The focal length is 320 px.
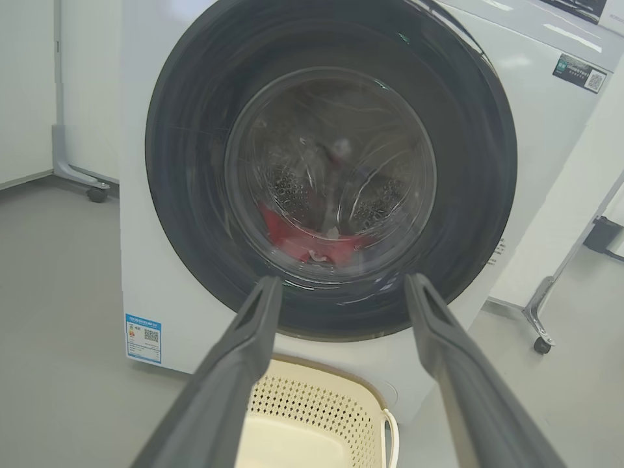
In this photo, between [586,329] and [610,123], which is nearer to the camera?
[610,123]

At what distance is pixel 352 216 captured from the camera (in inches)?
20.42

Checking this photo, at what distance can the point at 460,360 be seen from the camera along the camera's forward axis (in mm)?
72

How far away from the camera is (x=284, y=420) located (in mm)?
583

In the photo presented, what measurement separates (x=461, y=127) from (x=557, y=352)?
109.0 cm

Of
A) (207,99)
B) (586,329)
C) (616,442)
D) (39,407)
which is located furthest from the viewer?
(586,329)

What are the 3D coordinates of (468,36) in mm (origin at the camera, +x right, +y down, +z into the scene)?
(175, -221, 345)

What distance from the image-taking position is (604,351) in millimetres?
1095

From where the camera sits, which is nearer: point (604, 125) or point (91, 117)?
point (604, 125)

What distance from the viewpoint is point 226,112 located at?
1.397ft

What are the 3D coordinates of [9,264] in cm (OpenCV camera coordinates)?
(-71.2, 7.3, 77.5)

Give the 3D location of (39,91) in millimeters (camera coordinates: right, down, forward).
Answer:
(-785, -413, 964)

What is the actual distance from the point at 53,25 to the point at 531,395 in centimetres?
169.0

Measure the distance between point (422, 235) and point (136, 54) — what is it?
0.434 metres

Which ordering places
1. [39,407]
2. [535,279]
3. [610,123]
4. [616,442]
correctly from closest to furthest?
[39,407], [616,442], [610,123], [535,279]

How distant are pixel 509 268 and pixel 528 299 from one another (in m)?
0.169

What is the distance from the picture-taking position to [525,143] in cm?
38.0

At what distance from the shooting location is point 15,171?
96.8 cm

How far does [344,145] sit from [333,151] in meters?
0.018

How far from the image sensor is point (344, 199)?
0.509m

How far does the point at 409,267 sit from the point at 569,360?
3.281 feet

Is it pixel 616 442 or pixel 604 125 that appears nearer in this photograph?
pixel 616 442

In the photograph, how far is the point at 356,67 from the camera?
1.251 feet
